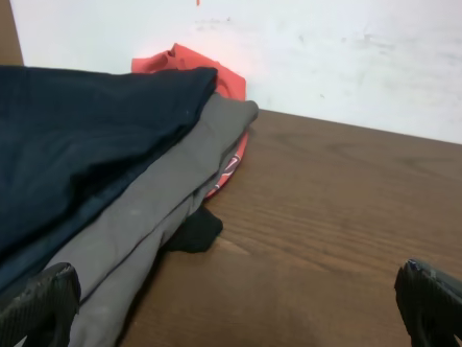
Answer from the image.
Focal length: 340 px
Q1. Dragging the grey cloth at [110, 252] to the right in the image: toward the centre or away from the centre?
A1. toward the centre

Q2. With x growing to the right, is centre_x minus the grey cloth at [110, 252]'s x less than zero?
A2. no

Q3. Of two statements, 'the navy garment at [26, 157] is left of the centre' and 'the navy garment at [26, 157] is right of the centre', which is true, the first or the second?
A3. the first

